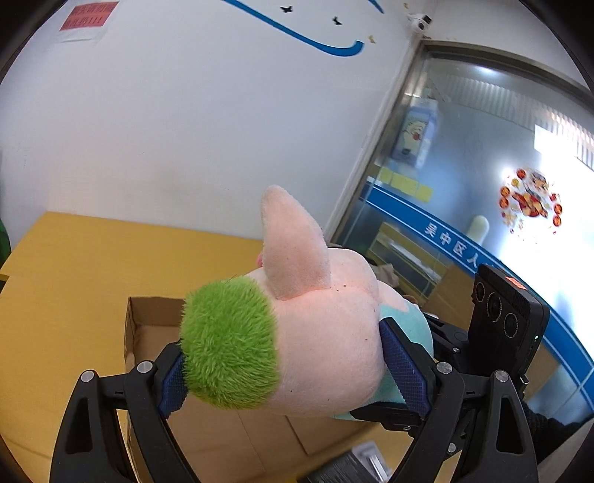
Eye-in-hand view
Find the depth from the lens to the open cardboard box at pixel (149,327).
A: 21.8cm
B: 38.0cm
B
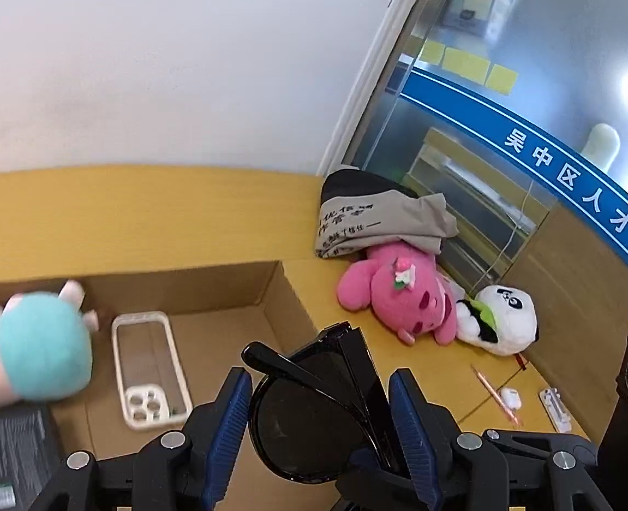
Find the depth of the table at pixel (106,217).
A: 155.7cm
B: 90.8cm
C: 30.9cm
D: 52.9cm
D
